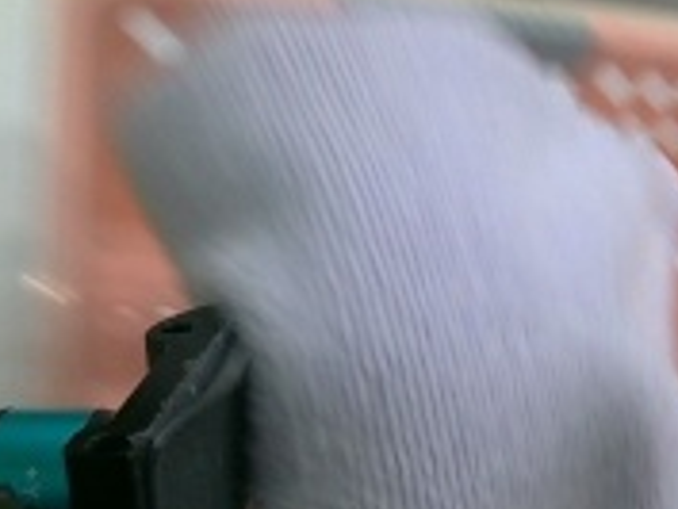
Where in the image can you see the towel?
(457, 361)

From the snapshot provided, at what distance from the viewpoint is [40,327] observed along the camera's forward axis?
0.257 meters

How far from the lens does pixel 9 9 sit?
0.355m

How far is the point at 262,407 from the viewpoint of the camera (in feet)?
0.303

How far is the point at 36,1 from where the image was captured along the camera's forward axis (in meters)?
0.362

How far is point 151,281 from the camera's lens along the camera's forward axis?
263mm

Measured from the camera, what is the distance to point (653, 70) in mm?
253

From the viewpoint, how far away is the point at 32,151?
1.003 ft

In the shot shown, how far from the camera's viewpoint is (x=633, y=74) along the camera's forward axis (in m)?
0.254
